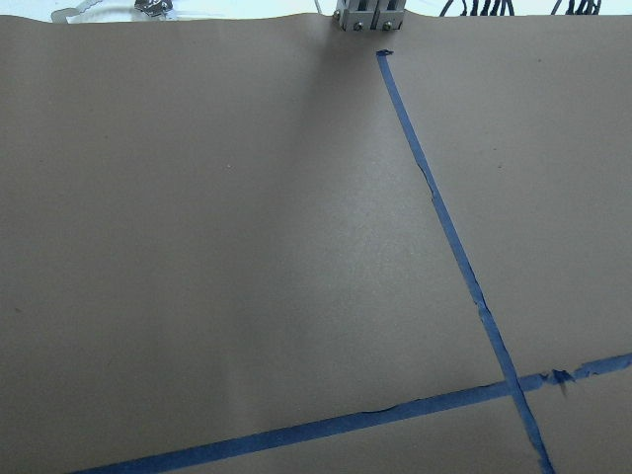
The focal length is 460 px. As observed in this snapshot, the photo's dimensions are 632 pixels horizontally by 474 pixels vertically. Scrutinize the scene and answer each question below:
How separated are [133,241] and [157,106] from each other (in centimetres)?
13.5

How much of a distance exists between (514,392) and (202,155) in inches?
11.78

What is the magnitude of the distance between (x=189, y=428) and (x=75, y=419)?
0.067 m

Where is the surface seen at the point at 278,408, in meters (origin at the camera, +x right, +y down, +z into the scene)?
(-0.024, 0.108, 0.294)

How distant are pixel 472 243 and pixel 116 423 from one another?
28.9 cm

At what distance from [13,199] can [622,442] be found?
18.41 inches

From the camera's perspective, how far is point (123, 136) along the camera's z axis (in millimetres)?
381

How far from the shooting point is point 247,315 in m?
0.321

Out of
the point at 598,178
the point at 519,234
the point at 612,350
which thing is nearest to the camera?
the point at 612,350

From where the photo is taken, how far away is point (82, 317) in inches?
12.03

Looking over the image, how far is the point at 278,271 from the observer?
341 millimetres

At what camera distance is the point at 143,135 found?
0.385 meters

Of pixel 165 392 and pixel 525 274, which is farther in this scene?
pixel 525 274

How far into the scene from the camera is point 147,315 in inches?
12.27

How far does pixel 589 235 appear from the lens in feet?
1.300

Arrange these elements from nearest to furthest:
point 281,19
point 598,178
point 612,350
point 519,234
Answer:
point 612,350 < point 519,234 < point 598,178 < point 281,19

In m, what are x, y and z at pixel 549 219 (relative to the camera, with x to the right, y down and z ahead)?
(0.202, -0.017, 0.399)

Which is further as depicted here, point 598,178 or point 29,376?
point 598,178

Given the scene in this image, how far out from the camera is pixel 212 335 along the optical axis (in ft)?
1.021

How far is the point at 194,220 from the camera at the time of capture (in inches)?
13.86

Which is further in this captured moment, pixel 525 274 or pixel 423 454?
pixel 525 274

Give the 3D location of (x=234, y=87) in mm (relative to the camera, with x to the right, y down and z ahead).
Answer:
(-76, -141, 426)

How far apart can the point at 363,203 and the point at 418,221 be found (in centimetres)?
4.7
